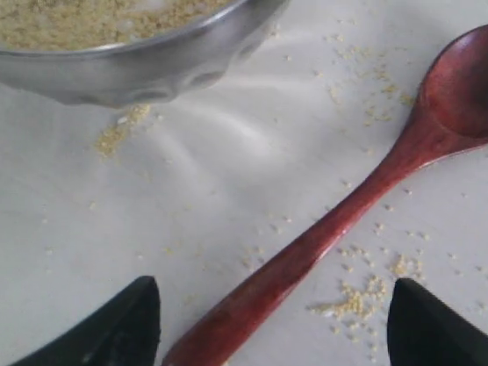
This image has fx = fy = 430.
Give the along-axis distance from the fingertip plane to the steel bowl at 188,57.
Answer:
2.0 centimetres in the pointing direction.
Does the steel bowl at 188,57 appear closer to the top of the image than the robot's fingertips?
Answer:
Yes.
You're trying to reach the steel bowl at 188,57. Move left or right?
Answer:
Left, judging by the image.
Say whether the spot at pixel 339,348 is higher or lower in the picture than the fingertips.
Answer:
In the picture, the spot at pixel 339,348 appears lower than the fingertips.
